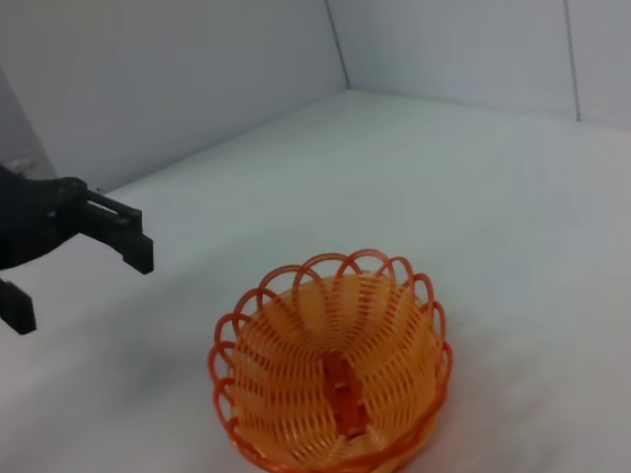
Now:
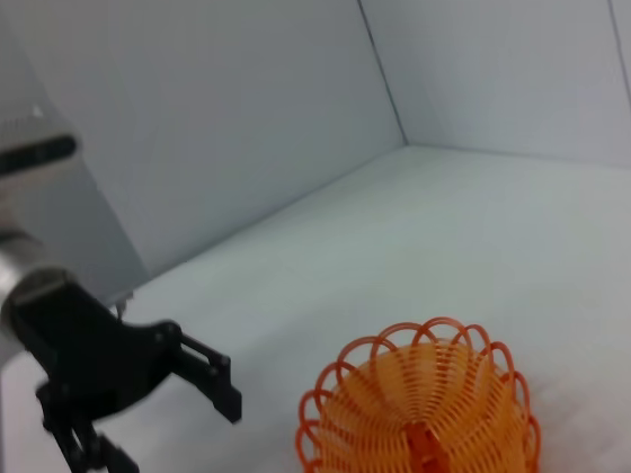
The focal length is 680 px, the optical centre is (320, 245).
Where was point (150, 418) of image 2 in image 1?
[60, 339]
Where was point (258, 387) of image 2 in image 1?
[176, 313]
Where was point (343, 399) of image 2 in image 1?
[261, 325]
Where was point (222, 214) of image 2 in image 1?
[153, 142]
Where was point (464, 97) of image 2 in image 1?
[411, 41]
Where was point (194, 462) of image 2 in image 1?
[103, 383]
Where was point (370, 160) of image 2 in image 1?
[311, 100]
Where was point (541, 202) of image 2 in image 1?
[476, 150]
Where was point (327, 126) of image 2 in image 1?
[269, 60]
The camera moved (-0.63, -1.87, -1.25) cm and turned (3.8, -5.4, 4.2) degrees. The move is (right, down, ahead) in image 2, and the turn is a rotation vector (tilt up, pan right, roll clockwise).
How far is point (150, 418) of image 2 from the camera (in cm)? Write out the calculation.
In image 1: (60, 339)
Lens distortion: small
Corrected for the turn = (60, 339) rotated by (-3.8, 5.4, -4.2) degrees = (137, 398)
Parallax in y = 398 - 418 = -20 px
Pixels from centre = 398 - 245 = 153 px
Depth = (focal length · move down - pixels from centre · move ahead) / parallax = (680 · (-1.87) - 153 · (-1.25)) / (-20) = (-1271.6 - (-191.25)) / (-20) = -1080.35 / (-20) = 54.0 cm
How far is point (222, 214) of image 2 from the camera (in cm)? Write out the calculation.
In image 1: (153, 142)
Lens distortion: small
Corrected for the turn = (153, 142) rotated by (-3.8, 5.4, -4.2) degrees = (215, 199)
Parallax in y = 199 - 214 = -15 px
Pixels from centre = 199 - 245 = -46 px
Depth = (focal length · move down - pixels from centre · move ahead) / parallax = (680 · (-1.87) - (-46) · (-1.25)) / (-15) = (-1271.6 - 57.5) / (-15) = -1329.1 / (-15) = 88.6 cm
